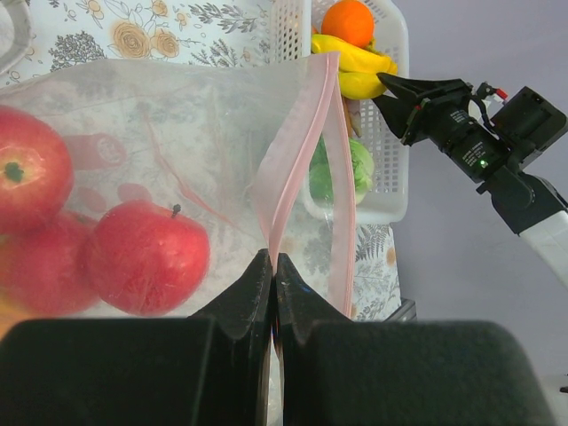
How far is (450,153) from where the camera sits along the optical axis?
1.574 ft

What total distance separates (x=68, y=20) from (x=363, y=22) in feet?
1.24

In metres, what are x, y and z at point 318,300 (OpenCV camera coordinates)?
(0.011, 0.022, 0.091)

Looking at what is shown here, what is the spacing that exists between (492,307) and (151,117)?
0.72 meters

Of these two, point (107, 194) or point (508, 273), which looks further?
point (508, 273)

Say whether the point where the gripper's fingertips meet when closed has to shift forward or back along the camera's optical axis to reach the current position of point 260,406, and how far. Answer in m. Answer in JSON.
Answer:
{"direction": "back", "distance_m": 0.077}

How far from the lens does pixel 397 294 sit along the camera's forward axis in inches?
30.56

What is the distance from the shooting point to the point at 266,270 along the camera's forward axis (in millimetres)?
116

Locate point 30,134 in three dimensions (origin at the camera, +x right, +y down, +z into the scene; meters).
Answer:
(-0.167, -0.056, 0.233)

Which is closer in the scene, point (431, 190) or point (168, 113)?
point (168, 113)

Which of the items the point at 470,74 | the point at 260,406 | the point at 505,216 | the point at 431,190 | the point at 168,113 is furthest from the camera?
the point at 431,190

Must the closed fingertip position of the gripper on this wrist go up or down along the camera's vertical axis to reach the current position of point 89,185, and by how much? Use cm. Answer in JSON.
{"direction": "up", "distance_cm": 4.6}

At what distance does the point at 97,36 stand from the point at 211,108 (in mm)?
139

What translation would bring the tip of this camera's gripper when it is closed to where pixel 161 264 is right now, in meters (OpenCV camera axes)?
(-0.072, 0.012, 0.072)

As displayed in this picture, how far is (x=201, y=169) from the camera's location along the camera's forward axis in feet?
1.38

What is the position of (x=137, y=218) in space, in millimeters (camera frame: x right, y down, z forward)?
(-92, 2, 228)

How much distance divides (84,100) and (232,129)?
0.17 m

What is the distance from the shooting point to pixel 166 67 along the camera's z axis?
0.39 m

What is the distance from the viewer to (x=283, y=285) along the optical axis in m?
0.10

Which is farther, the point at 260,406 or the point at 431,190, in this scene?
the point at 431,190

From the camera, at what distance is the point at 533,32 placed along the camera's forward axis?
557 millimetres

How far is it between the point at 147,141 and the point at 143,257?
0.20 meters

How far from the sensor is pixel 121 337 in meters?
0.03

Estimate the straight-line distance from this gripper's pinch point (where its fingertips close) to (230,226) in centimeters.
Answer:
29.8

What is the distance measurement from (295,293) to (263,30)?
491mm

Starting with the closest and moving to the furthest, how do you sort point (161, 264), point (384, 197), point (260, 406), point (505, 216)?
point (260, 406), point (161, 264), point (505, 216), point (384, 197)

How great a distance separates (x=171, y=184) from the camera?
39.0 centimetres
